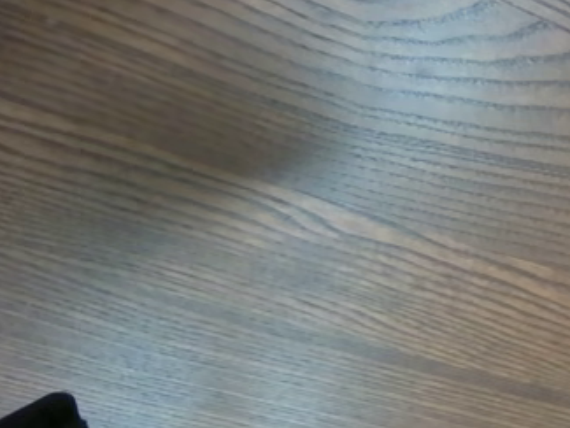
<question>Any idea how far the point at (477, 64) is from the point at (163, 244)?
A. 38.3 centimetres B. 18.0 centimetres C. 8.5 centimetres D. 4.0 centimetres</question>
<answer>B</answer>
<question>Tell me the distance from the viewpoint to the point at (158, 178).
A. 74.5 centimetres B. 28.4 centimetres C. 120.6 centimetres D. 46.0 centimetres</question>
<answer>B</answer>
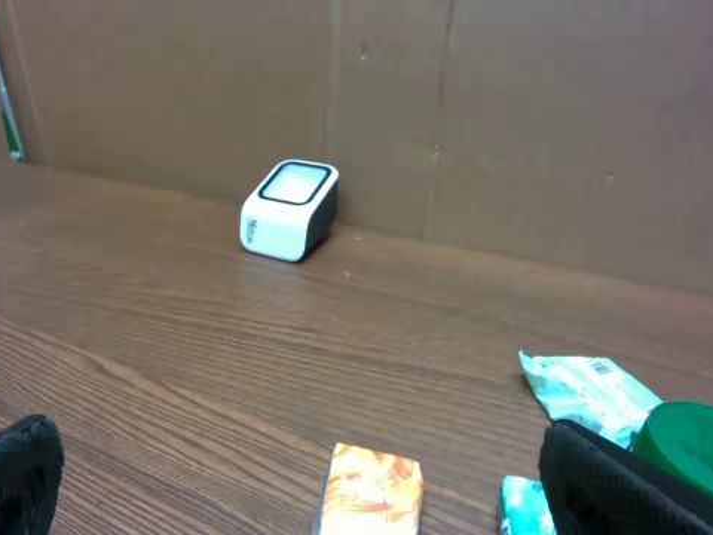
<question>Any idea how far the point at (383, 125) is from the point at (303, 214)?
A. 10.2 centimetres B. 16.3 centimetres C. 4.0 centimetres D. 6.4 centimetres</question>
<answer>B</answer>
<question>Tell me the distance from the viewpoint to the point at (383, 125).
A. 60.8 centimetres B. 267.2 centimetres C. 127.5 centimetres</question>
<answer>A</answer>
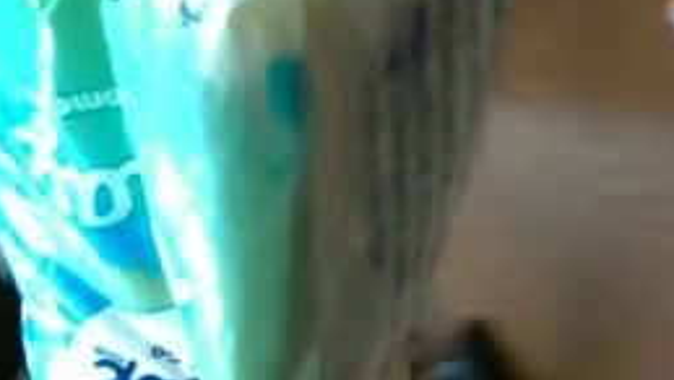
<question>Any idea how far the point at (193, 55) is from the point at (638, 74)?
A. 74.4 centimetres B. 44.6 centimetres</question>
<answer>B</answer>
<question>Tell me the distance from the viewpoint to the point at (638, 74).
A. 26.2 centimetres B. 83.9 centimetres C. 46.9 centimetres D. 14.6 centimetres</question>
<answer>C</answer>
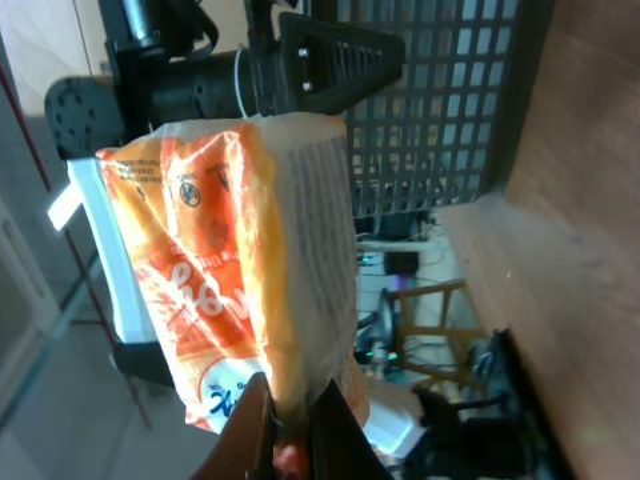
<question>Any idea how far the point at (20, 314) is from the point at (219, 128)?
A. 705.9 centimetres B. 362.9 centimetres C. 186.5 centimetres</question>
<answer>B</answer>
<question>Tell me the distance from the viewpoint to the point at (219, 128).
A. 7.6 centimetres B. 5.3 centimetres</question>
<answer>A</answer>
